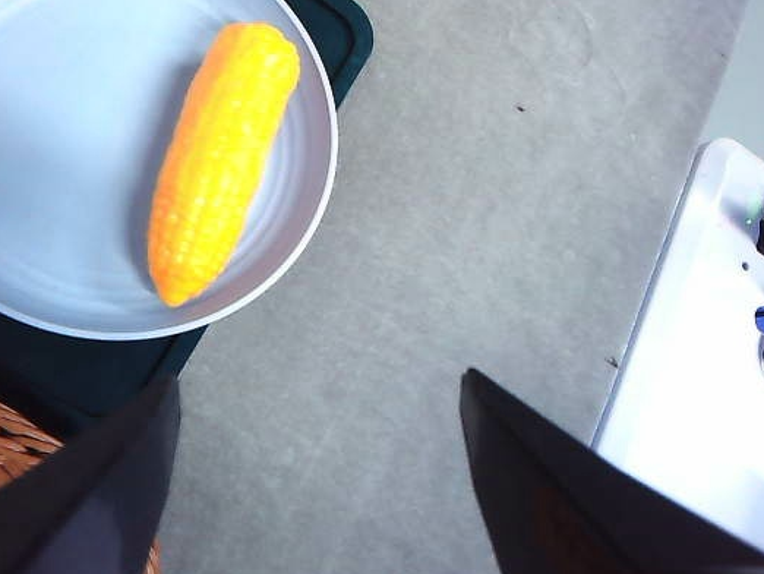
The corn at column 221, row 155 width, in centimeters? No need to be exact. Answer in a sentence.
From the image, the width of the corn at column 221, row 155 is estimated at 4cm.
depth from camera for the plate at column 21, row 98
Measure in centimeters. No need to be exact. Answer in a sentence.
The plate at column 21, row 98 appears at a camera distance of 32cm.
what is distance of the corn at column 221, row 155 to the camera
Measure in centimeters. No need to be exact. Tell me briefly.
The corn at column 221, row 155 sits 30cm from the camera.
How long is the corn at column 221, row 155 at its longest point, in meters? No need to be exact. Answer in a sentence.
A ruler laid along the corn at column 221, row 155 would read about 0.14m.
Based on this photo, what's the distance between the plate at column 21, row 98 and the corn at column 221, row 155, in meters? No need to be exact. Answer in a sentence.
The segment joining the plate at column 21, row 98 and the corn at column 221, row 155 has a length of 0.11m.
